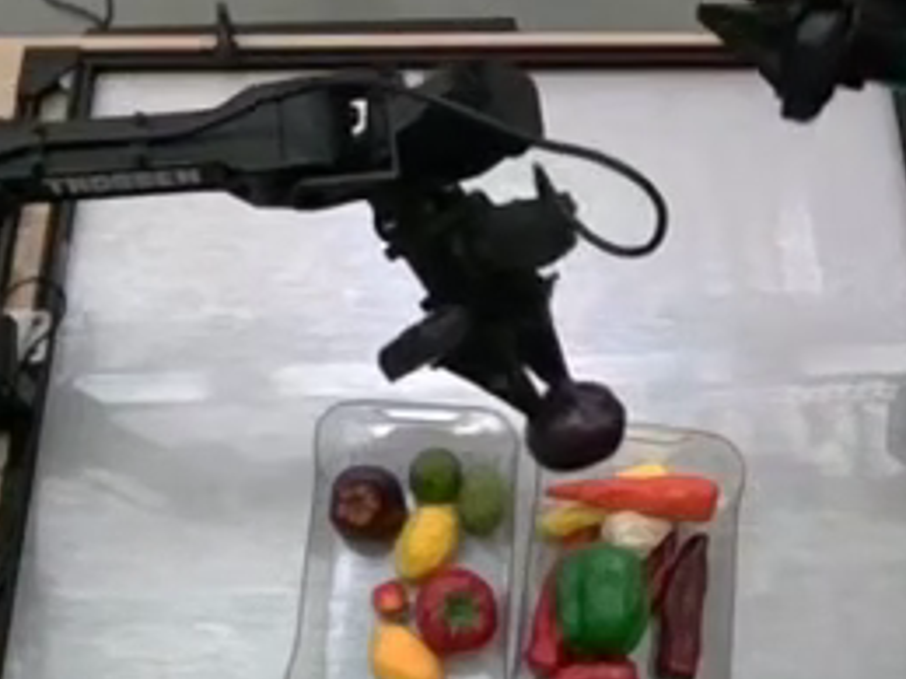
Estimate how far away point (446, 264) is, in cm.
70.3
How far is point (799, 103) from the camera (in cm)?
60.9
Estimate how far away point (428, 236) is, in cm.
70.2
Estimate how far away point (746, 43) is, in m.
0.662
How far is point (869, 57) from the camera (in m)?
0.643
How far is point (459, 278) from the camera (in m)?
0.704
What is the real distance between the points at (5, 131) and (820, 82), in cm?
46.7
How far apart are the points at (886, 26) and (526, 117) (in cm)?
21.3
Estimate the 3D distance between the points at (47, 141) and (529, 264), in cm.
29.5
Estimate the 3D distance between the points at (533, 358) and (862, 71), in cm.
27.9
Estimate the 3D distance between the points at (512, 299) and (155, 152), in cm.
25.2
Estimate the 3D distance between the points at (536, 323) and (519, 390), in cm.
5.1
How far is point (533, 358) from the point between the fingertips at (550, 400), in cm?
3.2
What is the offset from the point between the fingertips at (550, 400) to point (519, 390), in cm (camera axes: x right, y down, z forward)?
-2.2, -1.1, -2.3
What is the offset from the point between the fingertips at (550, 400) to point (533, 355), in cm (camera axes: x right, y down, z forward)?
-1.1, -2.8, 1.5
